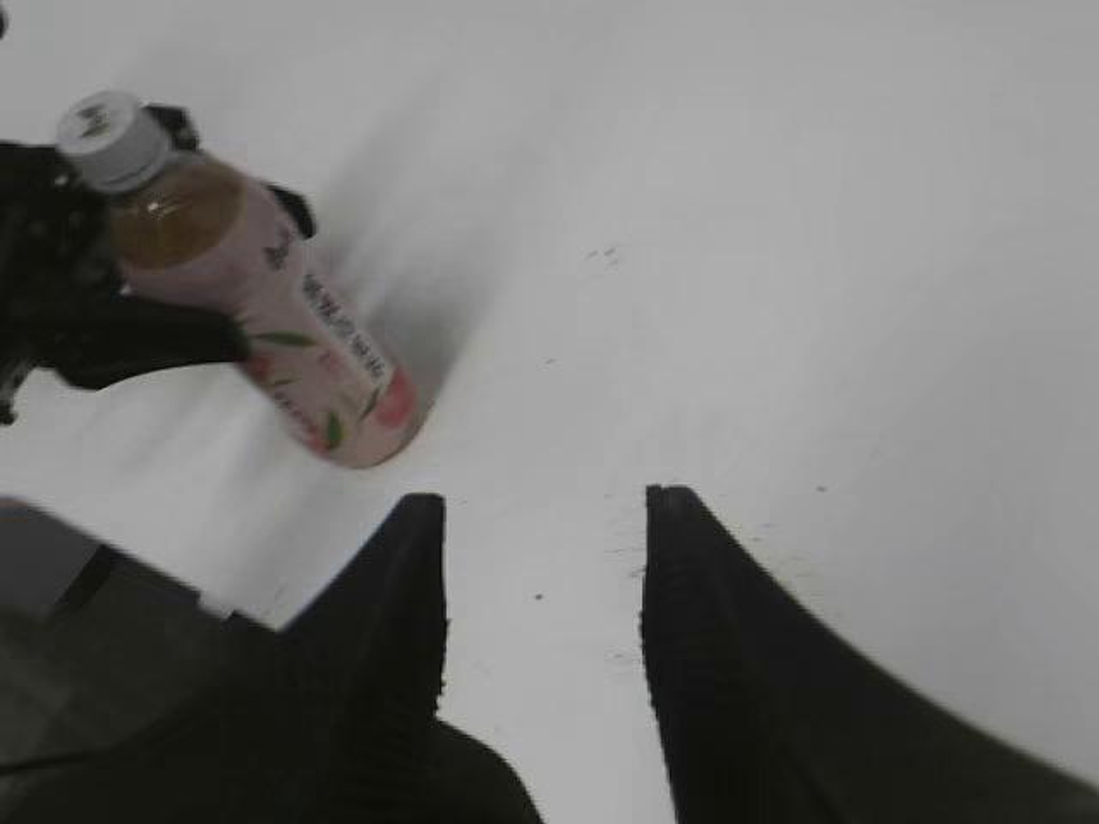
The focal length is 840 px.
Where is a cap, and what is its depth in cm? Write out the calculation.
Location: (107, 139)
Edges: (76, 168), (154, 112)
Size in the image = sqrt((154 - 76)^2 + (168 - 112)^2) = 96 px
Real size: about 3.3 cm
Depth = focal length * real size / size in the image = 840 * 3.3 / 96 = 28.9 cm
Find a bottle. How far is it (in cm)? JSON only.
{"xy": [301, 320], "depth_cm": 35.6}
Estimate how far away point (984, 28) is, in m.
0.537
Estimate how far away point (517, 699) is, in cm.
37.0
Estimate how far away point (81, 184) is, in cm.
35.3
